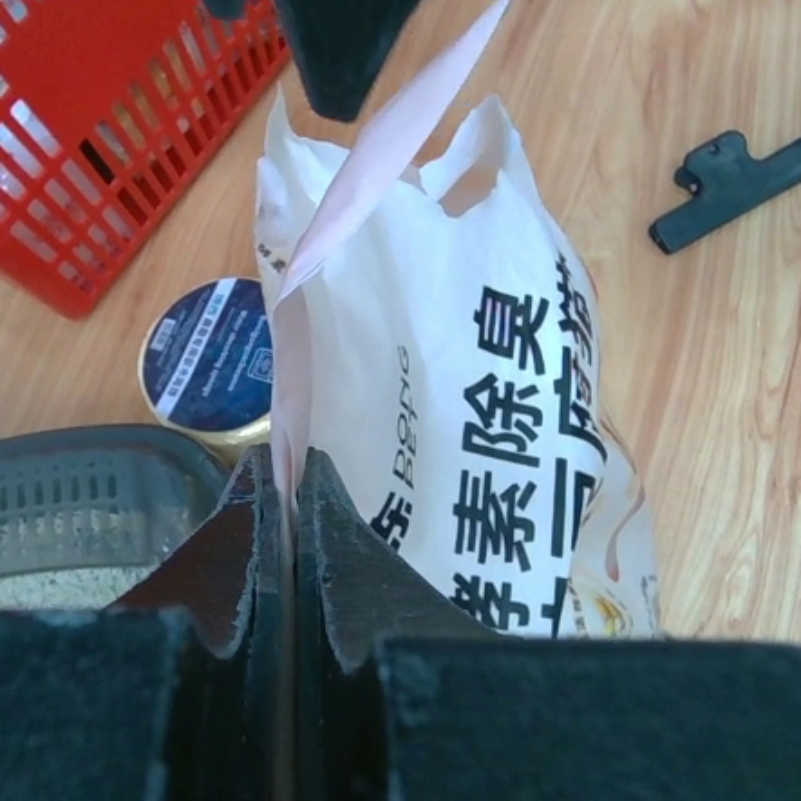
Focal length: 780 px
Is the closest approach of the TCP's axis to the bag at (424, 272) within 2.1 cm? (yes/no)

No

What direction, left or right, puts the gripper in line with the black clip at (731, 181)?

Right

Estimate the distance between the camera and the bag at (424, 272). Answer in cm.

20.0 cm

